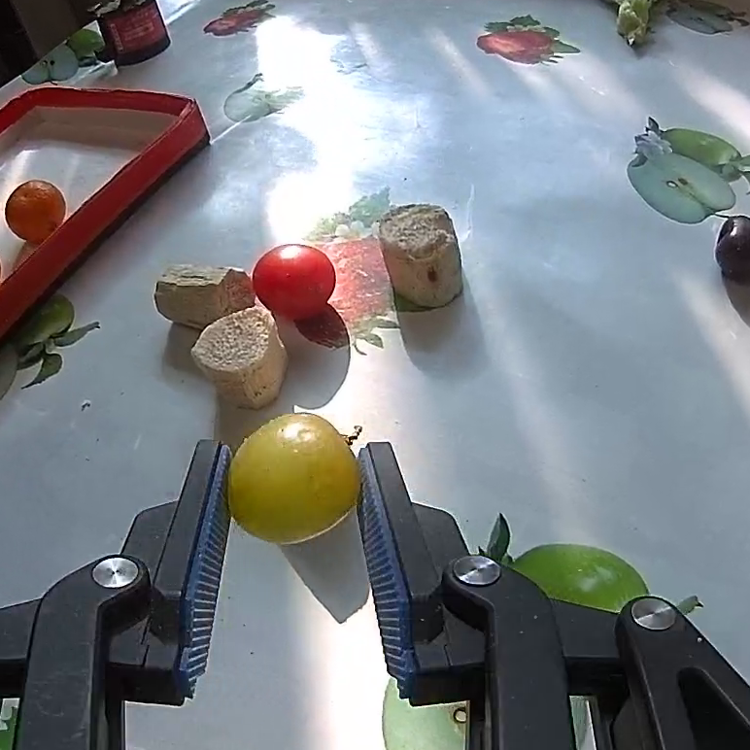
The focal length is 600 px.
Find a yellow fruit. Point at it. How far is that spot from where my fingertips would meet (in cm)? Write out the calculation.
Where the fingertips would meet: at (294, 469), depth ~ 12.9 cm
Yellow fruit: at (292, 484), depth ~ 11.0 cm
Ahead = object depth - fingertip depth = 11.0 - 12.9 = -1.9 cm
Right of the fingertips ~ 0.0 cm
Down from the fingertips ~ -0.2 cm
Distance = sqrt(ahead**2 + right**2 + down**2) = sqrt((-1.9)**2 + 0.0**2 + (-0.2)**2) = 1.9 cm
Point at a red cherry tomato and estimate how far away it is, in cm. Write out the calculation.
Pixel: (292, 278)
Edges: (253, 281), (335, 281)
Size in pixels = 335 - 253 = 82 px
True size ~ 3.4 cm
Distance from the camera = focal length * true size / size in pixels = 600 * 3.4 / 82 = 24.9 cm
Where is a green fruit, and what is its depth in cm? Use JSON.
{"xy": [590, 576], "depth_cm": 15.3}
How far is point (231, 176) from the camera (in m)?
0.336
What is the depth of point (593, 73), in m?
0.338
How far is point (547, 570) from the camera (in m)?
0.159
